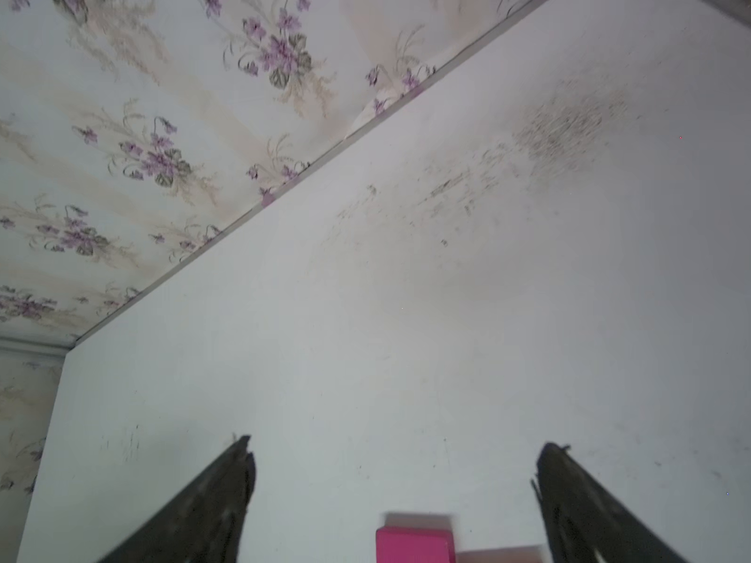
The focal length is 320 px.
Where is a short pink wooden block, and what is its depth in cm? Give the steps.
Location: (404, 544)
Endpoints: (376, 544), (453, 544)
Size in pixels = 453 - 376 = 77 px
Actual size ≈ 6.0 cm
Depth = focal length · actual size / size in pixels = 320 · 6.0 / 77 = 24.9 cm
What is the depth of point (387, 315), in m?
0.33
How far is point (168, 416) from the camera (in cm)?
43.3
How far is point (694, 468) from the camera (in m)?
0.19
